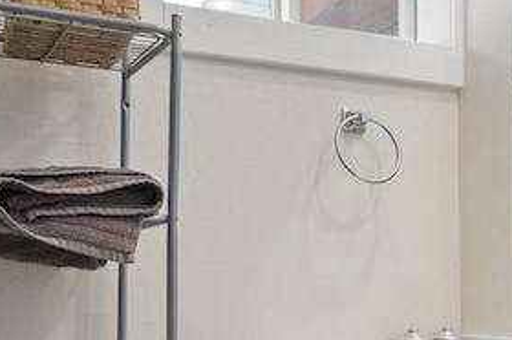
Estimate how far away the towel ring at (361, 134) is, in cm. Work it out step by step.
Edges: (367, 111), (367, 185)
Actual size ≈ 15.9 cm
Size in pixels = 185 - 111 = 74 px
Focal length ≈ 820 px
Depth = focal length · actual size / size in pixels = 820 · 15.9 / 74 = 176.2 cm
